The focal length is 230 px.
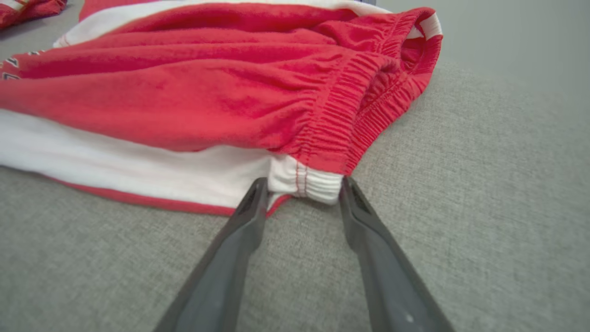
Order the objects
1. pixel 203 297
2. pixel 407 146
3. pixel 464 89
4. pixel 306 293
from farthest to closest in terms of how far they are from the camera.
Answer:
1. pixel 464 89
2. pixel 407 146
3. pixel 306 293
4. pixel 203 297

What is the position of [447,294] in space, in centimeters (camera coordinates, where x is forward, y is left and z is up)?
(8.3, -5.7, -4.8)

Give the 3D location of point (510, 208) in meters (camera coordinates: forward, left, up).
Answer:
(0.107, -0.105, -0.021)

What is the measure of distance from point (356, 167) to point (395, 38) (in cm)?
10.4

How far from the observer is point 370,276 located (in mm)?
67

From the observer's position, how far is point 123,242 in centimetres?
9.3

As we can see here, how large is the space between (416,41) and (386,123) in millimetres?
107

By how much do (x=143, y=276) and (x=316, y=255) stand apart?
2.66 inches

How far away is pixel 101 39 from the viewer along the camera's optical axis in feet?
0.421

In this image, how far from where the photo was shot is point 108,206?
0.103m

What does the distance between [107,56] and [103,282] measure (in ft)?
0.369

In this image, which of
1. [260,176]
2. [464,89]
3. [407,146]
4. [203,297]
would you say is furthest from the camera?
[464,89]

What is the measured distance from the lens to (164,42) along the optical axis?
126 mm

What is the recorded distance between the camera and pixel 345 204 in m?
0.089

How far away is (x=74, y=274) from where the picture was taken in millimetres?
86

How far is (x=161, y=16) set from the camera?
130 millimetres

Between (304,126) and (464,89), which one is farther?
(464,89)

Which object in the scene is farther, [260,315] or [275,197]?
[275,197]

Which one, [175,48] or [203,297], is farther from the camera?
[175,48]

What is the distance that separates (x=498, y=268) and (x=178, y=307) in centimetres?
11.7

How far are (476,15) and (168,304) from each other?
1.991ft

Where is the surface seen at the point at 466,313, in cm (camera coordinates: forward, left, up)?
(8.0, -6.2, -5.4)

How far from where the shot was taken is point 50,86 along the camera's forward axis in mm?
103
